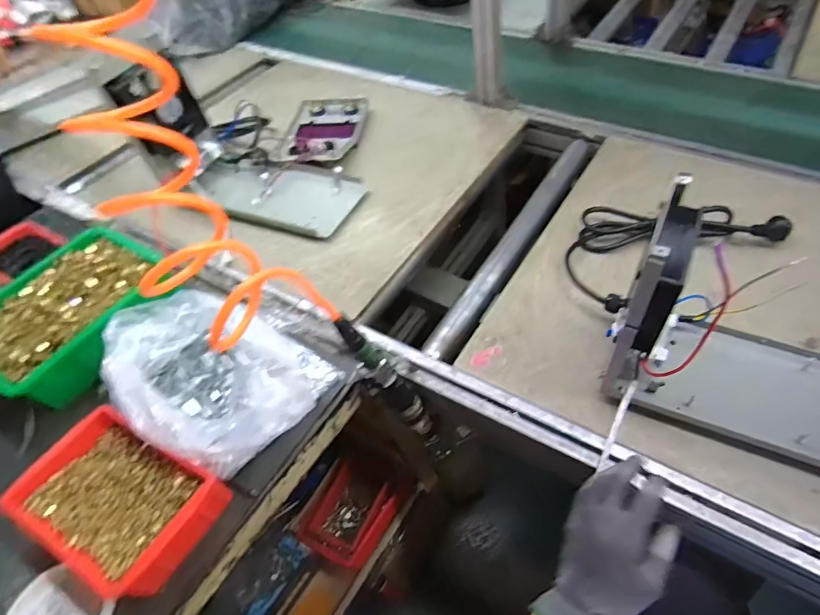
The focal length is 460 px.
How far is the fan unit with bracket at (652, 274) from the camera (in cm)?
51.1
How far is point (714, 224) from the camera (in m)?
0.701
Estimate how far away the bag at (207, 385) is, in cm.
57.0
